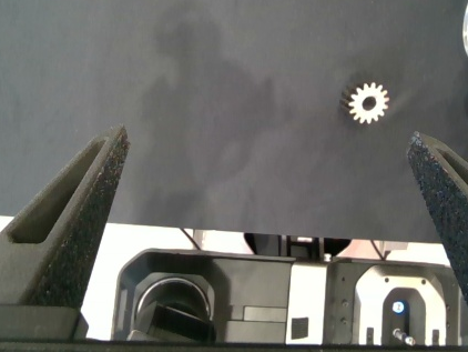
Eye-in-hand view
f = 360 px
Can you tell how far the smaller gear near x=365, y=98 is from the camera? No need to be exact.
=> 37 cm.
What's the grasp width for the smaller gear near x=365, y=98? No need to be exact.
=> 4 cm.
